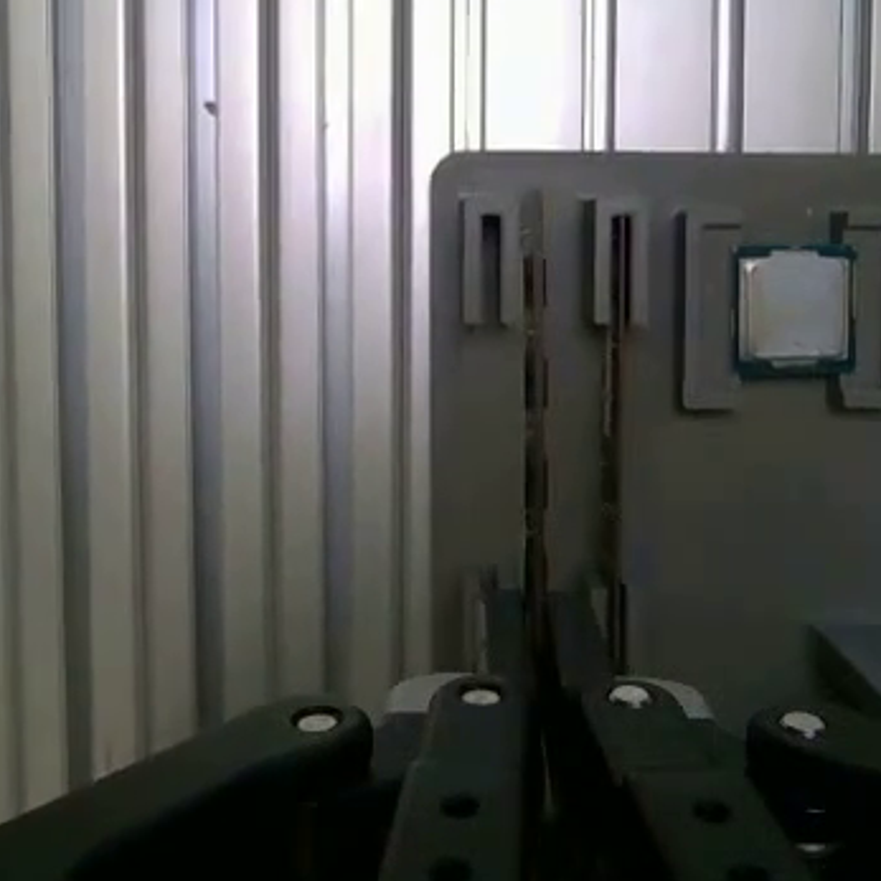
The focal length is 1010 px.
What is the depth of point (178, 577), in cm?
30.3
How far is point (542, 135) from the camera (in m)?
0.298
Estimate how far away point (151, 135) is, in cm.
29.5
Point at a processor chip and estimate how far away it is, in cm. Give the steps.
Pixel: (798, 311)
Endpoints: (795, 247), (795, 374)
Size in pixels = 374 - 247 = 127 px
Physical size ≈ 3.7 cm
Depth = focal length * physical size / size in pixels = 1010 * 3.7 / 127 = 29.4 cm
